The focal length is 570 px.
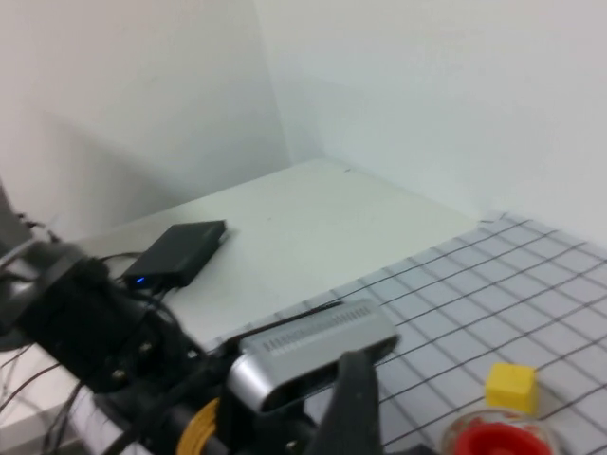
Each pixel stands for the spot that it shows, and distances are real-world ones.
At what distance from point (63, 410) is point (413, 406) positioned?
16.44 inches

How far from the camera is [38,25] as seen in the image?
1.27 m

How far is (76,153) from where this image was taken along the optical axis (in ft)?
4.57

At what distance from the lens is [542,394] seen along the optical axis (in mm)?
523

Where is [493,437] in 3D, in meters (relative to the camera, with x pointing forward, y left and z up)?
(0.460, -0.157, -0.161)

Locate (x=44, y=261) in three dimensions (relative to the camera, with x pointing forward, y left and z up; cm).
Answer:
(34.0, 14.8, -1.5)

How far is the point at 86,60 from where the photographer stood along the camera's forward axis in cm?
133.9

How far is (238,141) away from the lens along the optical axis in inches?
61.95

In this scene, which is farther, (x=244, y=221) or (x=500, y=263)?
(x=244, y=221)

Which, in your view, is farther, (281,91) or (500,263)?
(281,91)

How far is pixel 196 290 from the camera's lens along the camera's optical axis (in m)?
0.95

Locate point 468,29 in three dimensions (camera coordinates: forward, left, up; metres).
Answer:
(0.821, -0.244, 0.293)

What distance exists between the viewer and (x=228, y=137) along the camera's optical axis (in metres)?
1.56

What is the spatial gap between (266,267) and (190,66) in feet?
2.35

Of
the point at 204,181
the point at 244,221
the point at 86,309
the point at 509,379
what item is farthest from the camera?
the point at 204,181

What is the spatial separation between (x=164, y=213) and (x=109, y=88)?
339 millimetres

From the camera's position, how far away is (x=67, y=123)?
53.67 inches

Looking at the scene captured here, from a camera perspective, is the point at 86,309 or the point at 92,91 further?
the point at 92,91

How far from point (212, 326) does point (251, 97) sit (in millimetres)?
879

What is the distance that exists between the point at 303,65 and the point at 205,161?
0.37 metres

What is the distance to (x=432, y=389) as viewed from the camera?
0.56 metres

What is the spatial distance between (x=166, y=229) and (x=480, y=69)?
0.71 metres

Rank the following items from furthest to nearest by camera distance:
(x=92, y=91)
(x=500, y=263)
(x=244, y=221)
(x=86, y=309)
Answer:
1. (x=92, y=91)
2. (x=244, y=221)
3. (x=500, y=263)
4. (x=86, y=309)
